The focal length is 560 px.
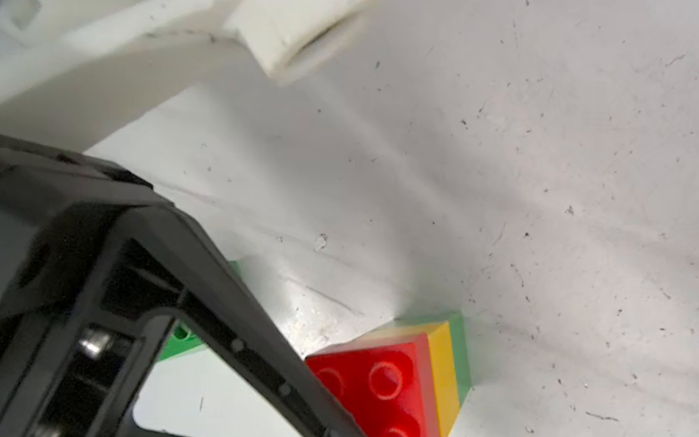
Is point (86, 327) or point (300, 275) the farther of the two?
point (300, 275)

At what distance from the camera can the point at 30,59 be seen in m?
0.126

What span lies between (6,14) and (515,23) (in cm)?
17.9

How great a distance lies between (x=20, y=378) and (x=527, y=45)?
0.205 meters

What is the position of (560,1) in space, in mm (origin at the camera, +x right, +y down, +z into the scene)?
(90, -85, 231)

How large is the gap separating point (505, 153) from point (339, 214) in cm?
7.8

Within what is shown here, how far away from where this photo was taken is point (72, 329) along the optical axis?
11.9 cm

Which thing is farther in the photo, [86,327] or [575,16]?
[575,16]

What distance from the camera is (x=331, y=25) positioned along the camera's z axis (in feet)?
0.420

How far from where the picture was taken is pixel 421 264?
245 millimetres

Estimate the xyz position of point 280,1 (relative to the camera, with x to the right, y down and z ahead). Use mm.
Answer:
(-13, -41, 123)

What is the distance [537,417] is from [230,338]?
14.9cm

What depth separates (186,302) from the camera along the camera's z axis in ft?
0.420

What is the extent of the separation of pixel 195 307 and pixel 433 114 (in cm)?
15.0

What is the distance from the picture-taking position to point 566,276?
0.734ft

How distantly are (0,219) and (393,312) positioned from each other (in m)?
0.173

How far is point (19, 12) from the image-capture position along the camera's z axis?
0.133 metres

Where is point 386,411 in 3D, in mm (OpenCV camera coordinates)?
(11, 49, 151)

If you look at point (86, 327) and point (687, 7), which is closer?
point (86, 327)

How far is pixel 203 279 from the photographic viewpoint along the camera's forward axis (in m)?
0.126

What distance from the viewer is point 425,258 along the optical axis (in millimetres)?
245
